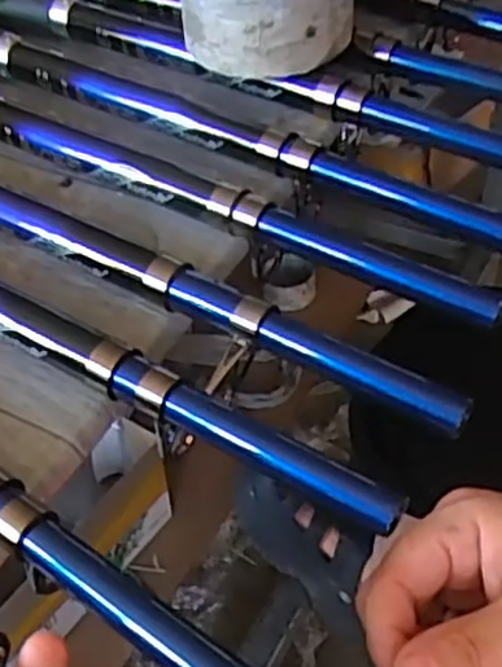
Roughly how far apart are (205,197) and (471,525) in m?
0.164

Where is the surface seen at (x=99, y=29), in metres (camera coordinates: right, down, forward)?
(-0.080, -0.160, 0.435)

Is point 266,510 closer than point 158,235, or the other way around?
point 158,235

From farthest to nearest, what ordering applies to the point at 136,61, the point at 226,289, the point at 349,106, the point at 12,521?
the point at 136,61
the point at 349,106
the point at 226,289
the point at 12,521

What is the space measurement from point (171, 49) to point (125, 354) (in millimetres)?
208

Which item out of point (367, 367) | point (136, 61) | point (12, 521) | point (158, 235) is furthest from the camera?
point (136, 61)

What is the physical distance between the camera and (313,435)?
1206 mm

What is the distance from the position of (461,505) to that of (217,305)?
0.111 m

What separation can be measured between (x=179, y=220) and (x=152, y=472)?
59.4 cm

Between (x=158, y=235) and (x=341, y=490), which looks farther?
(x=158, y=235)

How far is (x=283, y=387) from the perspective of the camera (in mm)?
1085

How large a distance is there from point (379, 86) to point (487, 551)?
0.794 ft

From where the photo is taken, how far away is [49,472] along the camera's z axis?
0.877 ft

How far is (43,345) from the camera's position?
28.6 cm

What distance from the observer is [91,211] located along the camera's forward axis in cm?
35.6

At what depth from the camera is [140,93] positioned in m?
0.386

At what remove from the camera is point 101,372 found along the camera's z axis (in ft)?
0.903

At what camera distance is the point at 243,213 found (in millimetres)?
327

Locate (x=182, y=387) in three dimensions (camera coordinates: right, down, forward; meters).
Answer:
(-0.023, 0.018, 0.267)

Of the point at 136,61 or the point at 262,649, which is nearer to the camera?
the point at 136,61

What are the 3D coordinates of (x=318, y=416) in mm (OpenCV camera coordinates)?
(102, 127, 1226)

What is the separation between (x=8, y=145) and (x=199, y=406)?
194 mm

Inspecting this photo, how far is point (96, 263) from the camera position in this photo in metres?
0.315
